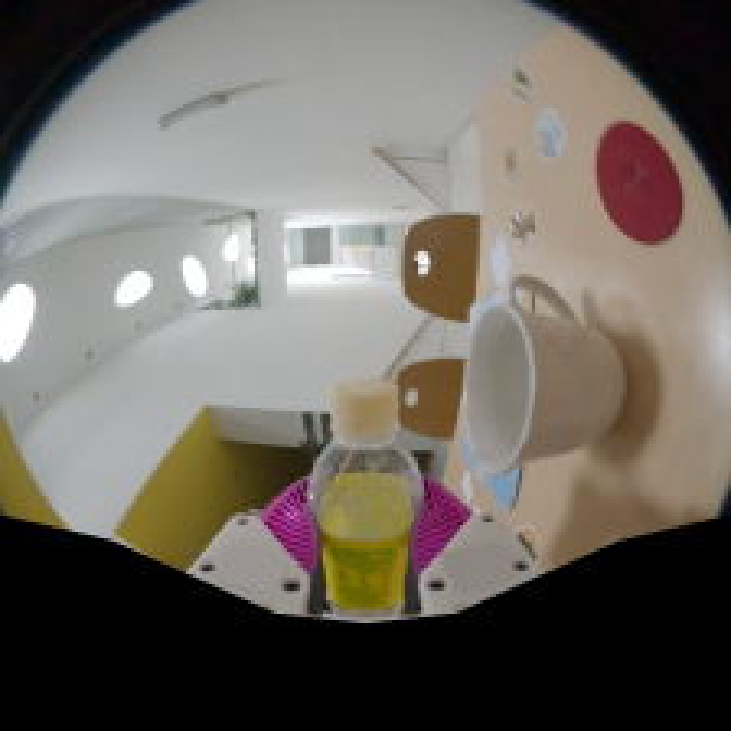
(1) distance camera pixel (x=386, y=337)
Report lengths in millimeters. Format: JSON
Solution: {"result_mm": 5346}
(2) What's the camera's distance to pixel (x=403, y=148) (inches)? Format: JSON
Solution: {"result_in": 111.8}
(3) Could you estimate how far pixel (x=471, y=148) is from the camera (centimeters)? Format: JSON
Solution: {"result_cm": 220.8}
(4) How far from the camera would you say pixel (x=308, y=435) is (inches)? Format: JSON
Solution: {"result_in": 146.8}
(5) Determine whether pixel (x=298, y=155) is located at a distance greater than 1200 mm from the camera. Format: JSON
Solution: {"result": true}
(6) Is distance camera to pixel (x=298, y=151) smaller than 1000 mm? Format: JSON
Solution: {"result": false}
